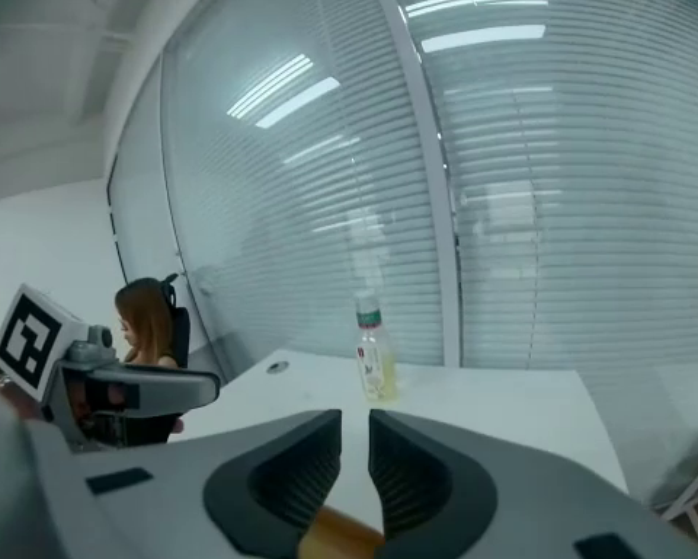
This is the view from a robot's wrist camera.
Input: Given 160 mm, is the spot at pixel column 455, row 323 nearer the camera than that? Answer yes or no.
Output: No
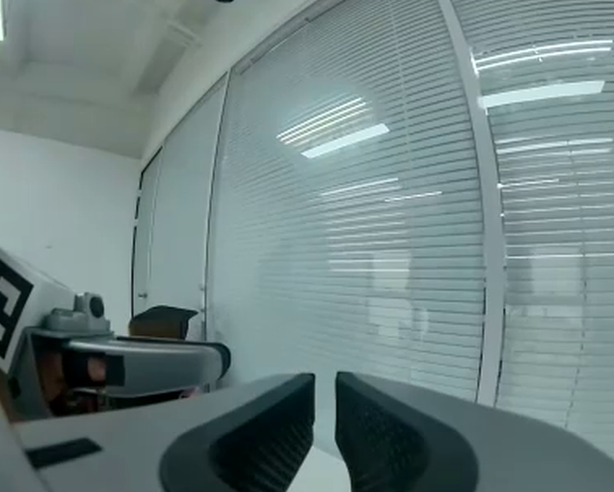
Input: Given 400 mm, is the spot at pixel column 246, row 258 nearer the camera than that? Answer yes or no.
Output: No
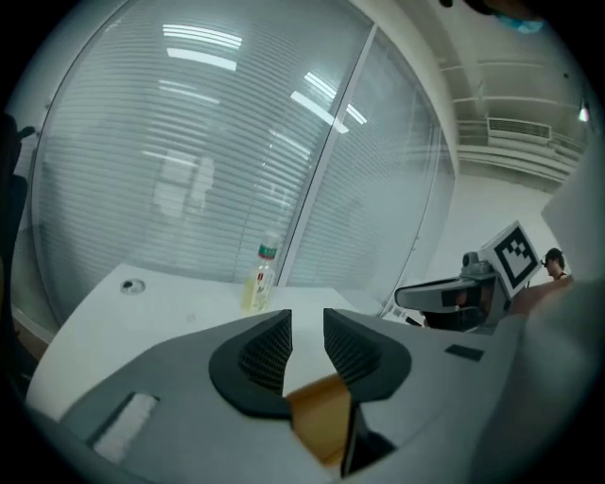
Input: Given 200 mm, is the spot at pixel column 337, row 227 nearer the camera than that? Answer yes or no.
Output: No
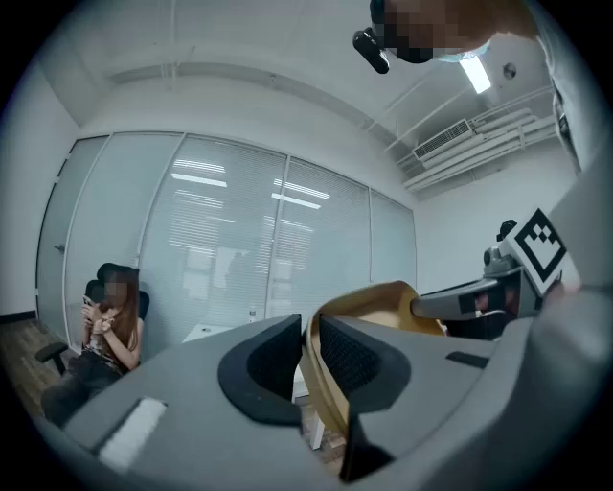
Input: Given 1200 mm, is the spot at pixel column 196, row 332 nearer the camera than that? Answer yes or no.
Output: Yes
